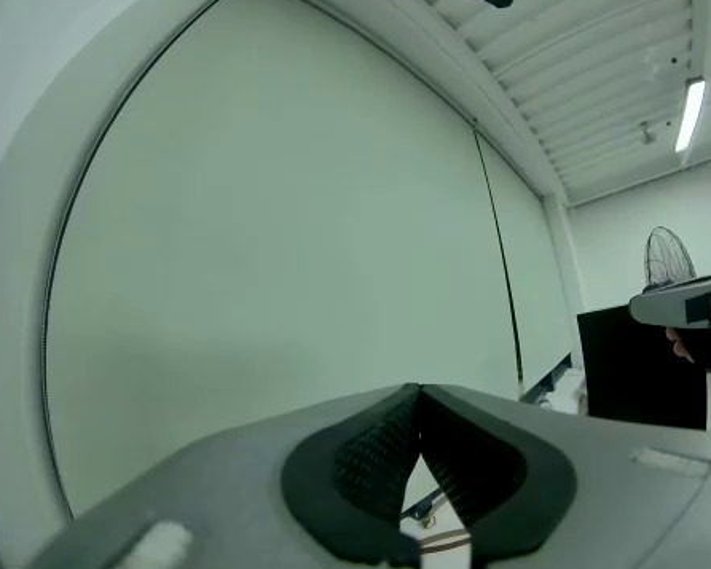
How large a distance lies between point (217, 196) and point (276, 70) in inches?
20.10

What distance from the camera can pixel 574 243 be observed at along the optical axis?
103.09 inches

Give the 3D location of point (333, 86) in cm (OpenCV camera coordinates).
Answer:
(-11.8, -73.8, 76.2)

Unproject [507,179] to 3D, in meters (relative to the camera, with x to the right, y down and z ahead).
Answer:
(1.302, -0.938, 1.712)

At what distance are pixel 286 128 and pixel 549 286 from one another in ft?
7.955

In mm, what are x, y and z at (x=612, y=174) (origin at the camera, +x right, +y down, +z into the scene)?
(3805, -1692, 2110)

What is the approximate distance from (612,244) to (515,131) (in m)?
2.815

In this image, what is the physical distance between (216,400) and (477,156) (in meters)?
1.853

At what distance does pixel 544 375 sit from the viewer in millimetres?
1376

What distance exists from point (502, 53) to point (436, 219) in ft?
5.263

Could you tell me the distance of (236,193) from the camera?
0.534 metres

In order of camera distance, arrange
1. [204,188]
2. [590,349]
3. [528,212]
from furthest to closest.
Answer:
[528,212], [590,349], [204,188]

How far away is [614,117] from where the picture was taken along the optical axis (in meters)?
1.258

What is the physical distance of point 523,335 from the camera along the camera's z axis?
1259mm

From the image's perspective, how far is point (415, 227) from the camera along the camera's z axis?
0.862 meters

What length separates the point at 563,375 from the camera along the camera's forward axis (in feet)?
6.185

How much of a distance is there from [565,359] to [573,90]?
291.1 centimetres

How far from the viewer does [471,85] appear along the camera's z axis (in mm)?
1201

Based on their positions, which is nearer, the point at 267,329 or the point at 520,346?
the point at 267,329

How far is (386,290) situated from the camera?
2.374 feet

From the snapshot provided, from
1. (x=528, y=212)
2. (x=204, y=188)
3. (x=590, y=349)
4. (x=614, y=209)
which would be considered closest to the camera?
(x=204, y=188)

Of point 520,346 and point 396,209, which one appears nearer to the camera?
point 396,209

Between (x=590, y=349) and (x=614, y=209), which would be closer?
(x=590, y=349)
